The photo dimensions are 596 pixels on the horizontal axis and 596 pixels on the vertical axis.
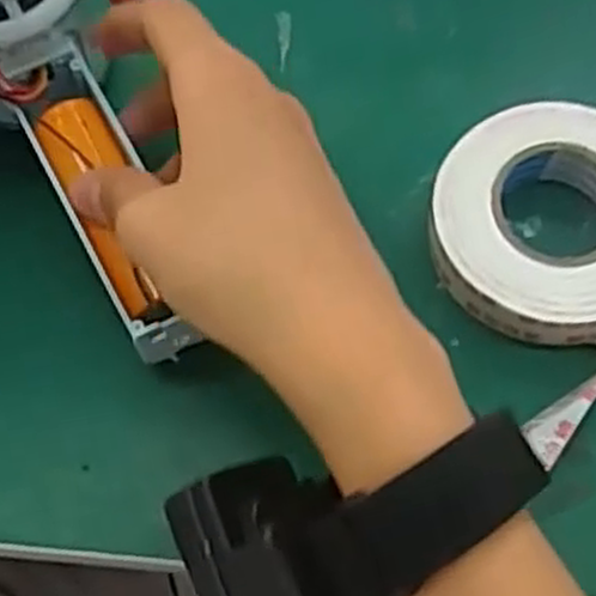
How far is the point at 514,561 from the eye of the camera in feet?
0.69

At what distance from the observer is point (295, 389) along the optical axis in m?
0.22

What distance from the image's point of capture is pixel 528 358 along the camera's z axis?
0.30 metres

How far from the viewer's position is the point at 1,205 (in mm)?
328

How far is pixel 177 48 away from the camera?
0.857ft

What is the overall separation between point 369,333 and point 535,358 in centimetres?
10.1

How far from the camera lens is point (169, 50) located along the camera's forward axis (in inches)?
10.30

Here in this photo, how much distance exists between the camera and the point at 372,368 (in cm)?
21.6

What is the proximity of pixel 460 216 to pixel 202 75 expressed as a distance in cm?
9.4

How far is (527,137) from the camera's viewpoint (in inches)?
12.19

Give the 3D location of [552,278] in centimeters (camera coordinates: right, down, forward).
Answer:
(7.8, -0.5, 29.1)

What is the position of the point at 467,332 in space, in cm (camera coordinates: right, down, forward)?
(5.4, 1.1, 30.5)

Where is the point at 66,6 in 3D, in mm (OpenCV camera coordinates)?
(-69, -86, 294)

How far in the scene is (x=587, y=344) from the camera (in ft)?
0.98
